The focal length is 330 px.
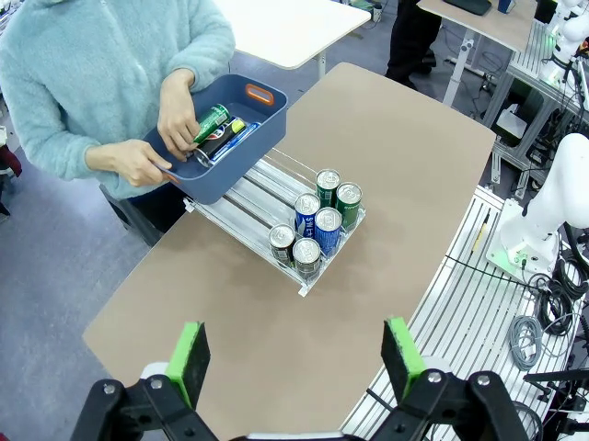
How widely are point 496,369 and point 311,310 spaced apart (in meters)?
0.54

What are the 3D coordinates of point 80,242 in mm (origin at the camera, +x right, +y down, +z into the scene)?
(-1364, 122, 1797)

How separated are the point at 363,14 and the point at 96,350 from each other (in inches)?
63.39

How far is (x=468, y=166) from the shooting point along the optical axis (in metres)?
0.84

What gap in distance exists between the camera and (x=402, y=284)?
70.4cm

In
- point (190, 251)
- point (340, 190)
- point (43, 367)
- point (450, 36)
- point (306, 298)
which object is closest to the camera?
point (340, 190)

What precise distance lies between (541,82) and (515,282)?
117.2cm

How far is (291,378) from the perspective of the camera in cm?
62.4

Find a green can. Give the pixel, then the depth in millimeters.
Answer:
(212, 120), 667 millimeters

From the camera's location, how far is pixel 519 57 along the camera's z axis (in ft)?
4.37

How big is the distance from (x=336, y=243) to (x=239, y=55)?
2.46 metres

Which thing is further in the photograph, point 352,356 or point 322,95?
point 322,95

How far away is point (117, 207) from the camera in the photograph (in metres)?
1.50

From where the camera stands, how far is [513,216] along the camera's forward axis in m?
0.88

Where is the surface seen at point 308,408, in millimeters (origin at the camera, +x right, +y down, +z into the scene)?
(27, 373, 593)

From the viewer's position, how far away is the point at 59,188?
201.6 centimetres

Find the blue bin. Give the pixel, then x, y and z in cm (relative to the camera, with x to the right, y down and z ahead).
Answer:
(241, 155), at (-10.5, -13.3, 63.7)

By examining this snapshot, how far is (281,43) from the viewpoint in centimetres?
116.3

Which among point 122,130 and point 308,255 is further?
point 122,130

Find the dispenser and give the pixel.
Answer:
[258,197]
